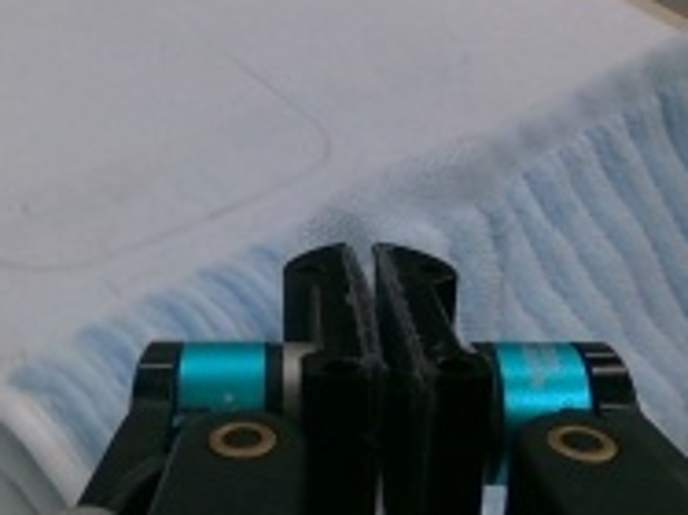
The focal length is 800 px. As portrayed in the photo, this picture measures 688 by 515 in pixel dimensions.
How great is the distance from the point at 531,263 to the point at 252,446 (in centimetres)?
14.4

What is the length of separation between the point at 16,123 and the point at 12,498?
0.457ft

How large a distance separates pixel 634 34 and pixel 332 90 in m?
0.27

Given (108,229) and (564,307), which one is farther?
(108,229)

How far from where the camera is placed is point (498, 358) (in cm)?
8.4

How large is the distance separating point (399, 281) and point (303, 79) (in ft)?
0.86

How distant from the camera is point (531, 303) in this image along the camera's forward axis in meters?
0.20

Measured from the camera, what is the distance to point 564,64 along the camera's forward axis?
0.45m

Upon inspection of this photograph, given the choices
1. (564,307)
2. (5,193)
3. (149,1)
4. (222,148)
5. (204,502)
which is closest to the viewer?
(204,502)

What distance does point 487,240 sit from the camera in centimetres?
19.2

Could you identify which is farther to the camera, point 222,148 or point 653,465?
point 222,148

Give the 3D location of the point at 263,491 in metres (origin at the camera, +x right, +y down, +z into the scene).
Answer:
(-0.007, 0.019, 0.064)

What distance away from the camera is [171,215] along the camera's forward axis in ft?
0.79

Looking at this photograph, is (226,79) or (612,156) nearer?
(612,156)

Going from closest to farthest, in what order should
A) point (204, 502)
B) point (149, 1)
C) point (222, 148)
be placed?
point (204, 502)
point (222, 148)
point (149, 1)

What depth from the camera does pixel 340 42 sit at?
1.264ft

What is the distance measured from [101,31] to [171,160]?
89 mm

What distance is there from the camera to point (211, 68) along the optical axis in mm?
320

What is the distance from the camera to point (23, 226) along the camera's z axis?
21.7 centimetres

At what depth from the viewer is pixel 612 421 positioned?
0.259 ft

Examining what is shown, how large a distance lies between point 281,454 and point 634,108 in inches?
7.86

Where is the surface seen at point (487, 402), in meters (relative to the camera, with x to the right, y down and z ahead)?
(0.014, 0.014, 0.078)

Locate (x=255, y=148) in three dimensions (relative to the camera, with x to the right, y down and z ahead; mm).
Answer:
(-32, -39, 285)
